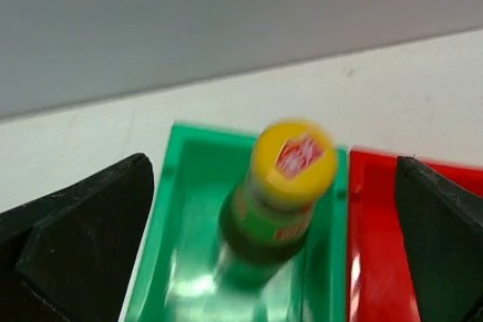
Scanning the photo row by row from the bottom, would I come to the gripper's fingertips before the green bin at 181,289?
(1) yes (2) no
(2)
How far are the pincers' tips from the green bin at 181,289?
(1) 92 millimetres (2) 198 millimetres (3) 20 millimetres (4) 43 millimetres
(2)
